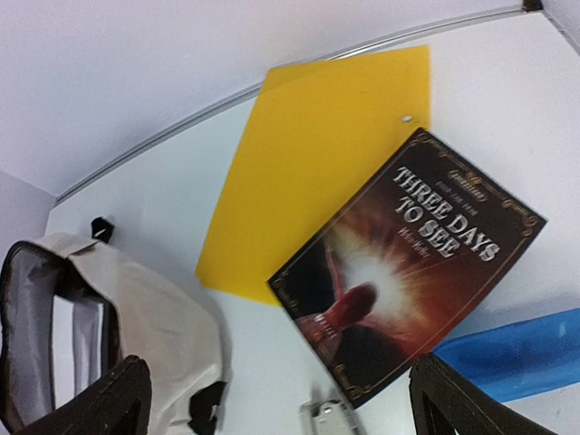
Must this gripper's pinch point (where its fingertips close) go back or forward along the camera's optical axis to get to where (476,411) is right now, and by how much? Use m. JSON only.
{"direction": "back", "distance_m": 0.039}

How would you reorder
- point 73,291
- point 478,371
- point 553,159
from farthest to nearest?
point 73,291
point 553,159
point 478,371

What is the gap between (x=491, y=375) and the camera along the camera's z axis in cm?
17.5

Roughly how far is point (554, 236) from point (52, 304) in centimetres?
50.1

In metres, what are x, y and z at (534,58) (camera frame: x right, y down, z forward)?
(0.295, -0.188, 0.251)

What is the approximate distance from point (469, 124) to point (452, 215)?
11.5 centimetres

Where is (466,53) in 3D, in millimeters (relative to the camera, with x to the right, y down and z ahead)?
(220, -198, 296)

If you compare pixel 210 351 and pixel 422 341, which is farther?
pixel 210 351

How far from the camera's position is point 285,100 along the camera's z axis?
1.289 ft

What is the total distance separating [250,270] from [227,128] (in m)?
0.217

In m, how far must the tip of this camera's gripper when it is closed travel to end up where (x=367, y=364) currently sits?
0.154

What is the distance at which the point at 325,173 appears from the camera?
1.056 ft

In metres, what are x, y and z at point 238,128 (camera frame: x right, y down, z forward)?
(-0.062, -0.125, 0.419)

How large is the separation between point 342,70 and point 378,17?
103 mm

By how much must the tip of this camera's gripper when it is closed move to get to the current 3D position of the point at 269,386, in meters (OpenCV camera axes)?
(-0.016, 0.113, 0.180)

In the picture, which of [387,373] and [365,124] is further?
[365,124]

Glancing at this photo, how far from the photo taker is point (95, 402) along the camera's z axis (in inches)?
2.43

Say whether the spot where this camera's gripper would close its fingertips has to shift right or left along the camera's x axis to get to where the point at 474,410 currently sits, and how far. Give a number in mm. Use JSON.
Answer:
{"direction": "right", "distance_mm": 44}

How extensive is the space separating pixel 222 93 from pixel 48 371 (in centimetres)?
46.6

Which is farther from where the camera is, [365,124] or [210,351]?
[365,124]

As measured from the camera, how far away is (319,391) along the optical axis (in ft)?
0.827

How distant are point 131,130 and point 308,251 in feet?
1.454

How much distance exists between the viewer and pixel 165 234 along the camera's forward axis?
0.414 metres

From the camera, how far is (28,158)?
0.554m

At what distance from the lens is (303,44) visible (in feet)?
1.310

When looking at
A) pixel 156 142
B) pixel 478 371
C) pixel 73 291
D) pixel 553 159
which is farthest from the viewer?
pixel 156 142

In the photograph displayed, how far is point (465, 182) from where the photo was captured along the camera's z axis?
228 mm
